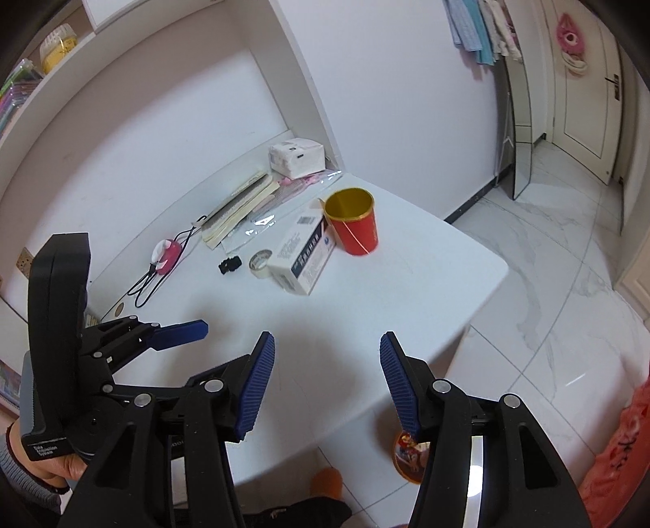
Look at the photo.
Operator: Please estimate how far the surface at [185, 97] lies from the surface at [477, 325]. Round it.
Robot: 125cm
Operator: I want to know how far the surface at [185, 97] is from the camera. Round it.
Robot: 41cm
Operator: What's the depth of the surface at [365, 225] in this frame? Round it.
Robot: 31cm
Operator: Work out how far the surface at [427, 227] is from the camera's viewpoint. Round it.
Robot: 34cm
Operator: Distance from camera to the surface at [413, 223] minus distance to the surface at [330, 327]: what is it? Round it.
Robot: 6cm
Operator: what depth is the surface at [477, 325] at
Round it.
Robot: 89cm
Operator: Check whether the distance from the camera to the surface at [504, 230] exceeds 210cm. True or false?
Robot: False
